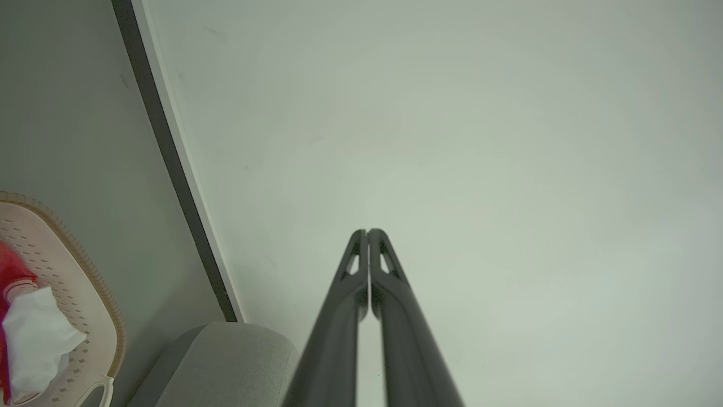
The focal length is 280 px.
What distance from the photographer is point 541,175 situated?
0.637 meters

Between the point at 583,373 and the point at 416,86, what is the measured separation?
1.237m

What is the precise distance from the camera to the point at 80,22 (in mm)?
440

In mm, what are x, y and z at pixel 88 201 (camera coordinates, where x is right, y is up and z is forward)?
(-496, 25, 476)

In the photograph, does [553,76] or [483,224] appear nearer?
[553,76]

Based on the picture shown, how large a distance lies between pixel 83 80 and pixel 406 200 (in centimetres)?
67.8

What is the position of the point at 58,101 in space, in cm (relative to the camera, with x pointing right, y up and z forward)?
(-49.5, 18.5, 41.7)

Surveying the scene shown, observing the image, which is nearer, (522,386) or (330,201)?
(330,201)

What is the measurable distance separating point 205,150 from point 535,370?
4.356ft

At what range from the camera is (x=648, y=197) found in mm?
646

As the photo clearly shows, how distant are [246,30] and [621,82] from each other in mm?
746

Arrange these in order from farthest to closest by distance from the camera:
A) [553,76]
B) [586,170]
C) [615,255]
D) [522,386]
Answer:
1. [522,386]
2. [615,255]
3. [586,170]
4. [553,76]

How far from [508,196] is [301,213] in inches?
20.44

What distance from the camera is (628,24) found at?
18.77 inches

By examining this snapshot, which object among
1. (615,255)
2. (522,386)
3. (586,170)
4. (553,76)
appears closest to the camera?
(553,76)

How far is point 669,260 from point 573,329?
13.43 inches

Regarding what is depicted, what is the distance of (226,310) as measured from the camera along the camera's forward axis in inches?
36.05

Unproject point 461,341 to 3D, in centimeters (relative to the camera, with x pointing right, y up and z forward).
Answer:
(34.4, -44.1, 95.1)

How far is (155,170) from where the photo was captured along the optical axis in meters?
0.635

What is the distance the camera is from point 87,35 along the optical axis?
456 millimetres

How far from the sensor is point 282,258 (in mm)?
805

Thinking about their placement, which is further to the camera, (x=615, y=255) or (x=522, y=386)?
(x=522, y=386)

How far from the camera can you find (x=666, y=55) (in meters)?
0.497
